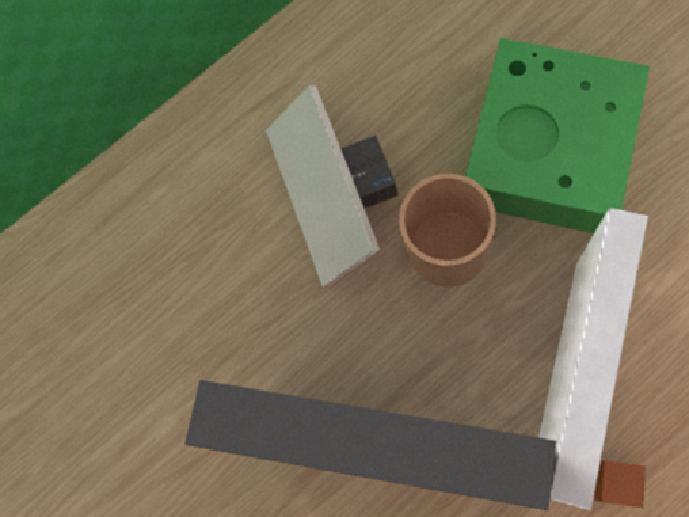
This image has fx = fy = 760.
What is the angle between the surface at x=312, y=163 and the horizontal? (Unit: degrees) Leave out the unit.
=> 42
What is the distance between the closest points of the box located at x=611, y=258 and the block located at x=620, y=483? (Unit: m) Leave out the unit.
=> 0.023
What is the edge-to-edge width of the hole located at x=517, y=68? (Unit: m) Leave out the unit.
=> 0.015
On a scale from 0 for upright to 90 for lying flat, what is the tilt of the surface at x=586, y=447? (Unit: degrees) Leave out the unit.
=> 90
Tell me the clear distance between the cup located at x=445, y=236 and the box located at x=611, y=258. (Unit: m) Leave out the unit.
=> 0.073
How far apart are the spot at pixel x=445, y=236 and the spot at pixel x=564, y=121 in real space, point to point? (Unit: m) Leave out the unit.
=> 0.140
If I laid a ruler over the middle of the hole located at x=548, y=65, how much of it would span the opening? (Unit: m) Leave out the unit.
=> 0.010
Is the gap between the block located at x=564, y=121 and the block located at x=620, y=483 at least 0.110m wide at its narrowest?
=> Yes
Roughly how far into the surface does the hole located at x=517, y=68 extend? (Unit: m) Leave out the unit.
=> 0.024
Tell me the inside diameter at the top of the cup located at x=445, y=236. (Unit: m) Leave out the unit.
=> 0.067
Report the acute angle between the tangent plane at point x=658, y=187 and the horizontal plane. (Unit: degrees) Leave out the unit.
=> 0
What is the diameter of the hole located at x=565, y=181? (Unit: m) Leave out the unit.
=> 0.011
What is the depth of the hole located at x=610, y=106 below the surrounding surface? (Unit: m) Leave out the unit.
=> 0.005
